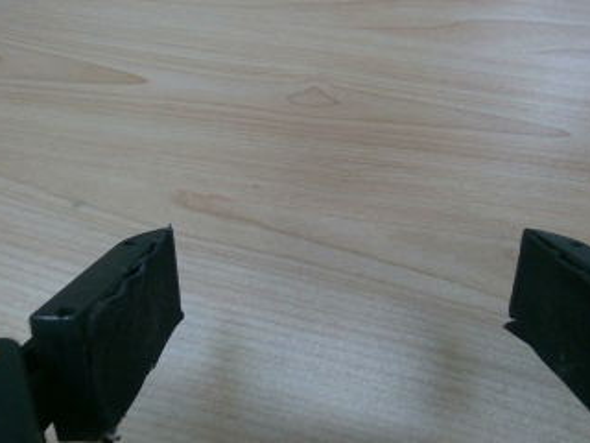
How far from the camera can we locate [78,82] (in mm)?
178

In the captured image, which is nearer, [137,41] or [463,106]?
[463,106]

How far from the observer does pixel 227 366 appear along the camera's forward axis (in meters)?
0.119

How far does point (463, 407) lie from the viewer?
11.0 cm

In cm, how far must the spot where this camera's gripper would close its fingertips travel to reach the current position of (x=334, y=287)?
2.2

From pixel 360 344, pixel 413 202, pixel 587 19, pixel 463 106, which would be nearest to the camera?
pixel 360 344

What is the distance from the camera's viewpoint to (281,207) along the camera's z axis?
143 mm

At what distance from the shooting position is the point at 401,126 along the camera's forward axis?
0.159m

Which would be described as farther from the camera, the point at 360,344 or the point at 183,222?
the point at 183,222

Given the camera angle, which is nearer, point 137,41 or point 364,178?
point 364,178

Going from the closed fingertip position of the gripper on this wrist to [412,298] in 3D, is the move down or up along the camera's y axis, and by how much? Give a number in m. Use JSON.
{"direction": "down", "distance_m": 0.018}

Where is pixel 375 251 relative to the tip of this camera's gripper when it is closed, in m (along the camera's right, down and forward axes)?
(0.014, 0.004, 0.022)

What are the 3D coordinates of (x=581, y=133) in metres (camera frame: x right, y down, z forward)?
(0.114, -0.035, 0.153)

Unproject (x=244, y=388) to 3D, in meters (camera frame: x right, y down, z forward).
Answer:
(-0.014, 0.048, 0.116)

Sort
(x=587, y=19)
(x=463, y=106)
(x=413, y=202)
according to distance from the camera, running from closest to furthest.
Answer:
(x=413, y=202) < (x=463, y=106) < (x=587, y=19)

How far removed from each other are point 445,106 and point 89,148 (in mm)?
144

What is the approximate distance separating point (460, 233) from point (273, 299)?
0.067m

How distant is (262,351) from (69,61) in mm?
158

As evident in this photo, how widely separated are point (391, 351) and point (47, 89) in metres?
0.177

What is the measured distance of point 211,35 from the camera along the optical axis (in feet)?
0.621

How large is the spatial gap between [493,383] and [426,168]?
7.6 centimetres

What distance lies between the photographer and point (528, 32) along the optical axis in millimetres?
183

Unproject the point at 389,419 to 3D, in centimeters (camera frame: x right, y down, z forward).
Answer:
(2.6, 5.5, 11.0)

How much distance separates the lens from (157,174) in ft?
0.501

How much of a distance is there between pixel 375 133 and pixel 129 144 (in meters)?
0.097

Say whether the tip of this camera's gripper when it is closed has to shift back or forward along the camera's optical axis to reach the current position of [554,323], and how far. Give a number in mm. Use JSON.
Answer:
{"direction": "back", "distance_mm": 34}

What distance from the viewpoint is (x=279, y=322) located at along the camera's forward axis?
12.4 cm
